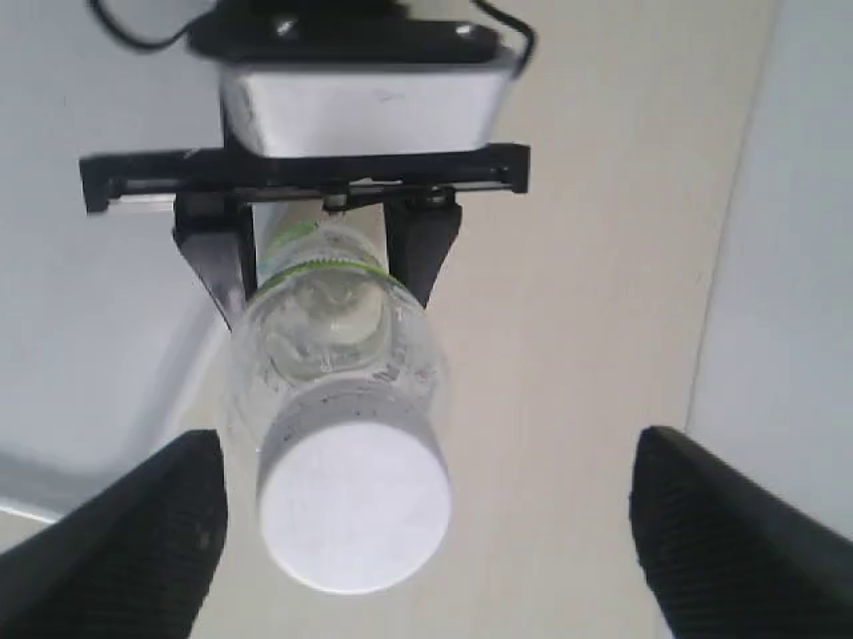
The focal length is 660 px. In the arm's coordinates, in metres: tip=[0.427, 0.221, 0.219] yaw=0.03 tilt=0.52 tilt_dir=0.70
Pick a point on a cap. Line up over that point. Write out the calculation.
Cap: at (353, 506)
Spot straight below the gripper: (399, 454)
Offset right in the picture: about -0.008 m
Offset up in the picture: about -0.011 m
Picture right, in the arm's axes = (cos(yaw), sin(yaw)) = (cos(0.03), sin(0.03)) = (1.000, 0.030)
Picture up, in the arm's axes = (-sin(yaw), cos(yaw)) = (-0.030, 1.000)
Move = offset right * picture right + offset up * picture up = -0.008 * (1.000, 0.030) + (-0.011) * (-0.030, 1.000) = (-0.008, -0.011) m
Target = tip + move = (0.427, 0.221) + (-0.008, -0.011) = (0.419, 0.210) m
Distance to move = sqrt((-0.008)^2 + (-0.011)^2) = 0.014 m
Lined up before moving (within 0.02 m)? 0.014 < 0.02, so yes
